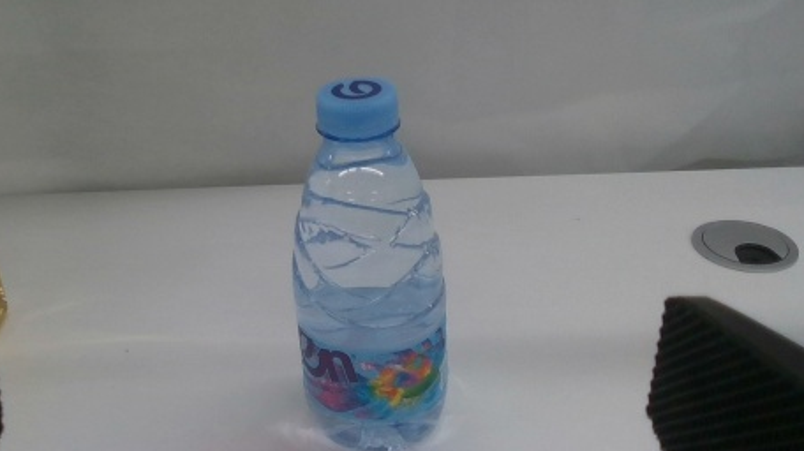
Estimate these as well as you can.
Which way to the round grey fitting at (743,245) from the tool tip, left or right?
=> Right
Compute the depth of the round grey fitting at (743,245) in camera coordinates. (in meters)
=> About 0.476 metres
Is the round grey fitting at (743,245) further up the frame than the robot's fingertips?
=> Yes
